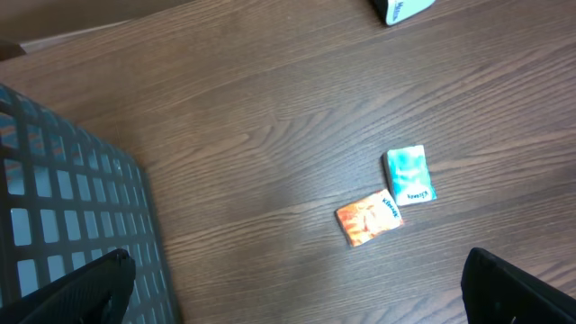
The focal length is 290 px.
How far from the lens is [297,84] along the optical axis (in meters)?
0.449

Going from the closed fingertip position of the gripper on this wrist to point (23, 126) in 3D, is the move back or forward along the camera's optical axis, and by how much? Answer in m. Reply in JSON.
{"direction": "forward", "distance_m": 0.126}

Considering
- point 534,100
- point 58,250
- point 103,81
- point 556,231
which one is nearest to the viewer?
point 58,250

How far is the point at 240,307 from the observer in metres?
0.403

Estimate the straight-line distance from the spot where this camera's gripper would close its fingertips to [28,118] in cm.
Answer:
25.5

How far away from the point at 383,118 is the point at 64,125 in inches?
15.13

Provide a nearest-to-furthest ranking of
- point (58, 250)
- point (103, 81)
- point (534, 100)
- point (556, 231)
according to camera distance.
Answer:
1. point (58, 250)
2. point (556, 231)
3. point (534, 100)
4. point (103, 81)

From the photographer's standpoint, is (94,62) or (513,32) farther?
(94,62)

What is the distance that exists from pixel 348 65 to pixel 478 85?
189mm

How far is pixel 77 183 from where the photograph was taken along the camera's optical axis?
0.267 metres

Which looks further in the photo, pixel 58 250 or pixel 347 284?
pixel 347 284

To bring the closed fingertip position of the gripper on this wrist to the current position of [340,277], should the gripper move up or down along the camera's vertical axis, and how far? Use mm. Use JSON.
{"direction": "down", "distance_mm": 122}

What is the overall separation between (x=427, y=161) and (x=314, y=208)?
172 mm

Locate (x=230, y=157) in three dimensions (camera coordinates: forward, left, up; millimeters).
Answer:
(439, 87, 7)

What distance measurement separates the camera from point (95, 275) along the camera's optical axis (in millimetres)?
73

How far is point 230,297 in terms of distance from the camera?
406mm

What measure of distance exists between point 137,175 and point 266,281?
9.20 inches

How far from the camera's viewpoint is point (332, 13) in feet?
1.519

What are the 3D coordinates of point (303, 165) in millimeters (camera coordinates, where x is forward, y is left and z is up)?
(427, -21, -3)

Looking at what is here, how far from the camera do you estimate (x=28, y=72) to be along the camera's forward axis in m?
0.501

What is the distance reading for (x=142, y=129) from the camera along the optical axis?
462 mm

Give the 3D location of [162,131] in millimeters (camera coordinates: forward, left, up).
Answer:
(457, 199, 49)

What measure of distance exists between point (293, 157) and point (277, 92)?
4.12 inches

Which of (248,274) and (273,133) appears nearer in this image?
(248,274)

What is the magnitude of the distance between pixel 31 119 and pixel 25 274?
0.123 m

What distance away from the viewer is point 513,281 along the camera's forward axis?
0.226 ft

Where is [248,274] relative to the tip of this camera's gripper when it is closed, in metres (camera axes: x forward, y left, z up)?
(0.314, 0.056, -0.122)
